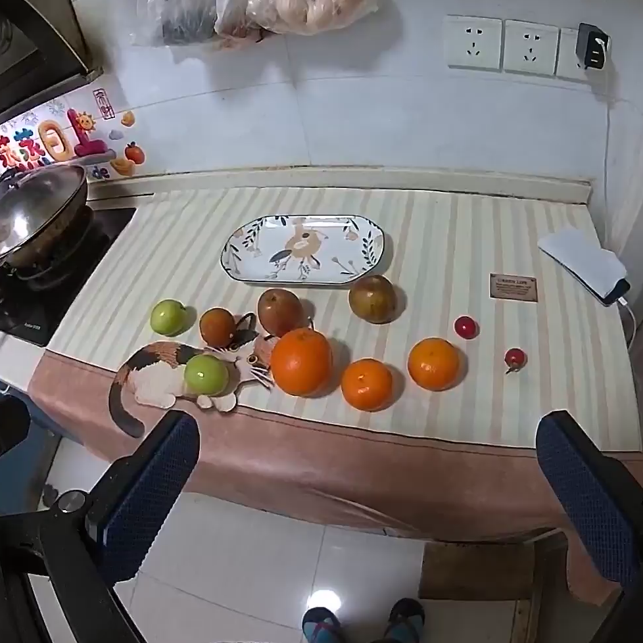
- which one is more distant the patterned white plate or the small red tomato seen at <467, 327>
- The patterned white plate
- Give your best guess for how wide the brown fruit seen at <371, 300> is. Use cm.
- 6.4 cm
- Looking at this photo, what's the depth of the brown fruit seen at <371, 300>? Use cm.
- 53.8 cm
